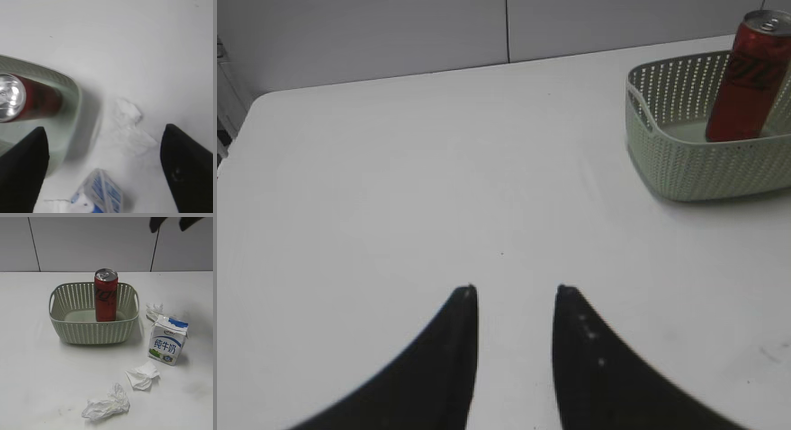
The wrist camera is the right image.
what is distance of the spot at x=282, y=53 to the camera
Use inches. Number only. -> 24.3
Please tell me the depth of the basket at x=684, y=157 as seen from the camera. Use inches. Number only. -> 15.4
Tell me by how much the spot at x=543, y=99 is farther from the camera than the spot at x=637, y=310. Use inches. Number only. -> 9.0
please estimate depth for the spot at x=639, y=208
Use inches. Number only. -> 17.8
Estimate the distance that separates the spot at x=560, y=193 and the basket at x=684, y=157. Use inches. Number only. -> 5.1
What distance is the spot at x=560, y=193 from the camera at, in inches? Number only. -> 18.5
